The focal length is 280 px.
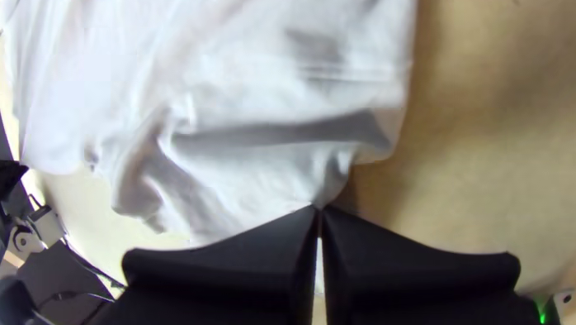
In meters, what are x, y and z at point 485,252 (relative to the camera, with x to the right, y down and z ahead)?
(0.107, 0.053, 0.123)

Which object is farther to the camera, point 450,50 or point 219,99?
point 219,99

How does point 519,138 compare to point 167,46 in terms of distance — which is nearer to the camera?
point 519,138

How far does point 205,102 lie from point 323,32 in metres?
0.067

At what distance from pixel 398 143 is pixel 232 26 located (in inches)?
3.62

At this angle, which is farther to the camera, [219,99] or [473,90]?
[219,99]

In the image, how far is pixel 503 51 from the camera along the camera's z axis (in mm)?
82

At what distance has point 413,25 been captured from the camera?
90 mm

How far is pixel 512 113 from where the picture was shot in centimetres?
9.1

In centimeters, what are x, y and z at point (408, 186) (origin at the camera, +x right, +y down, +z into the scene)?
(5.6, 1.2, 12.4)

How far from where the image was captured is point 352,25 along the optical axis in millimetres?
98

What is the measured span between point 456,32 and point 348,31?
44 mm

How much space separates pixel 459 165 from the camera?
110mm

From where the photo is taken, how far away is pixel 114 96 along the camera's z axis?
6.61 inches

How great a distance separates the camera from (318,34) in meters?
0.104

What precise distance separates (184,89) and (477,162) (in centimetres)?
14.8

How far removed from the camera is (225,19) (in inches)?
4.57

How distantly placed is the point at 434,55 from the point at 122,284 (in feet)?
1.584

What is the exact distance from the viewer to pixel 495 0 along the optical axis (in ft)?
0.244

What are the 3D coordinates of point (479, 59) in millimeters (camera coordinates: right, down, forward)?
(75, -40, 88)

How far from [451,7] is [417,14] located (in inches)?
0.58
